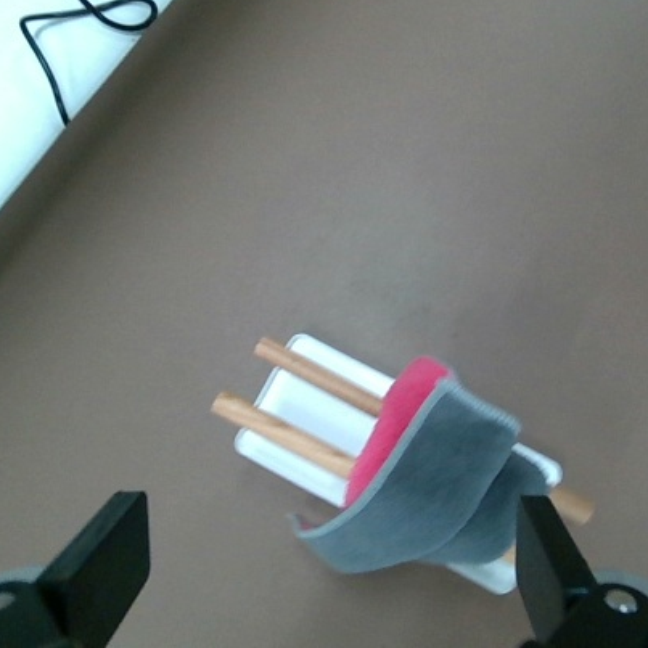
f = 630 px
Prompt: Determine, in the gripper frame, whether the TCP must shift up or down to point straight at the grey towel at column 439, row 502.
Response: Down.

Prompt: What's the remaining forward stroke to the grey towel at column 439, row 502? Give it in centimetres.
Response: Approximately 18.2 centimetres.

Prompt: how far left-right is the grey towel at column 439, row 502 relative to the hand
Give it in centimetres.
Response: Right by 4.7 centimetres.

